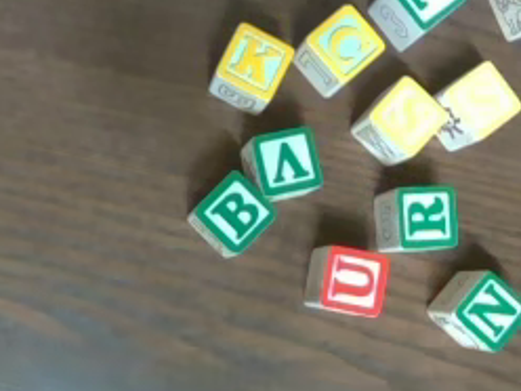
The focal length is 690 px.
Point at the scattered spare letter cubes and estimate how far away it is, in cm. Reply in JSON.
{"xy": [404, 116], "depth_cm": 33.4}
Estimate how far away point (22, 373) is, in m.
0.35
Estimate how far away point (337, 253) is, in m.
0.33
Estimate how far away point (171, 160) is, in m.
0.36
